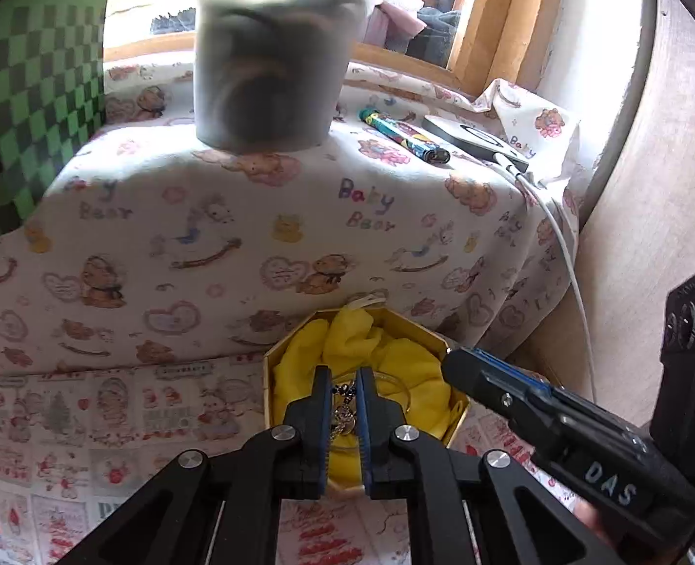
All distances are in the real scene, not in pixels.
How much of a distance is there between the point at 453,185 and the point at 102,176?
18.0 cm

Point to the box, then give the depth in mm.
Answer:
[292, 357], 178 mm

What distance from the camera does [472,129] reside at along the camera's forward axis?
0.226 metres

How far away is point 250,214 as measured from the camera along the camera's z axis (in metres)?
0.130

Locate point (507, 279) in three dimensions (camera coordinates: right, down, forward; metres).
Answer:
(0.134, -0.004, 0.225)

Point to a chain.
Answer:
(345,413)

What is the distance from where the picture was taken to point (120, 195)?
3.81 inches

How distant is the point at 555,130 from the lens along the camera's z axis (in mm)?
210

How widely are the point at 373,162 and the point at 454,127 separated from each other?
0.116m

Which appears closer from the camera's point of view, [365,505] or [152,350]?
[365,505]

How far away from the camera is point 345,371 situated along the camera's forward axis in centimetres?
19.5

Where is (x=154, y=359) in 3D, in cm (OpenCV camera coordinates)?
(-13.6, 5.3, 17.4)

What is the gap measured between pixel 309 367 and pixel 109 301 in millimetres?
132

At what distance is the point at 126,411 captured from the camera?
14.7 centimetres

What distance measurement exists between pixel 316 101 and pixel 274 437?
14.0cm

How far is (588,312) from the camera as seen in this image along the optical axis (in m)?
0.235

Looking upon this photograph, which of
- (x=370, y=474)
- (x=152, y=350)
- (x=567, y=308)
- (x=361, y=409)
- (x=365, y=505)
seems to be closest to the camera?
(x=370, y=474)

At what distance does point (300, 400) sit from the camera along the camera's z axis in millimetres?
94

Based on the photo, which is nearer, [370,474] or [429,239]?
[370,474]
